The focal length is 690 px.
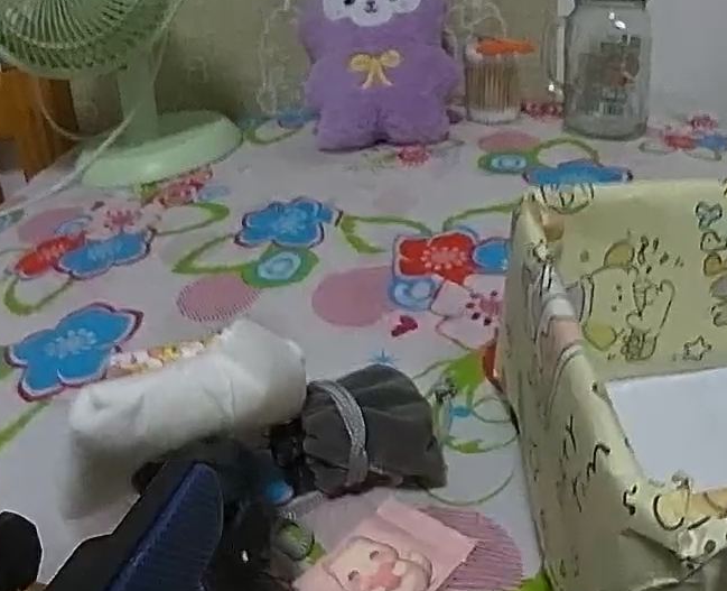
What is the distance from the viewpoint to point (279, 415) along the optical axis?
0.769 ft

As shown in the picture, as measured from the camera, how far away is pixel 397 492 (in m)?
0.259

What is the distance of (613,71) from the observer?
0.546 m

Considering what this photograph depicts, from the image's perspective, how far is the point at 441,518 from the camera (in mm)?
246

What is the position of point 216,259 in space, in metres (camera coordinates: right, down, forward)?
(-0.097, -0.023, 0.450)

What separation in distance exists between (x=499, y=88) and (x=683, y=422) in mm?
450

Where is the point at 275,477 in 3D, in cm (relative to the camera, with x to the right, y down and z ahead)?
(-3.5, 7.0, 26.0)

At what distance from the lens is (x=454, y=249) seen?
1.398ft

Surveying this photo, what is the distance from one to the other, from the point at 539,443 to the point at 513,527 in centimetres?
5.2

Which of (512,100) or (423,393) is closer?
(423,393)

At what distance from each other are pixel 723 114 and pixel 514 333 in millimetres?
609

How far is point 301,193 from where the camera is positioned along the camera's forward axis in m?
0.528

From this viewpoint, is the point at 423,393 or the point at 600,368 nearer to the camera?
the point at 600,368

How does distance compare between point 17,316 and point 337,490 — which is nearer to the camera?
point 337,490

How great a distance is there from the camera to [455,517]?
24.5 cm

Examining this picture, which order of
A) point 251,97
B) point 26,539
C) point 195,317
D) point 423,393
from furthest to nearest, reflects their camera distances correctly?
point 251,97 > point 195,317 > point 423,393 > point 26,539

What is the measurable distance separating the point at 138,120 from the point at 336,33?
0.206 m

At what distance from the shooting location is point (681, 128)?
1.954 feet

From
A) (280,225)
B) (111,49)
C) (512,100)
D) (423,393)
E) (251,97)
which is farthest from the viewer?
(251,97)

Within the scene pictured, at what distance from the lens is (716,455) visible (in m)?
0.235

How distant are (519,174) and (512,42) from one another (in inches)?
6.27

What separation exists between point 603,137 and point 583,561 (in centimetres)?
50.3

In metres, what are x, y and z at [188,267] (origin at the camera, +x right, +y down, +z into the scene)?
(-0.115, -0.018, 0.444)
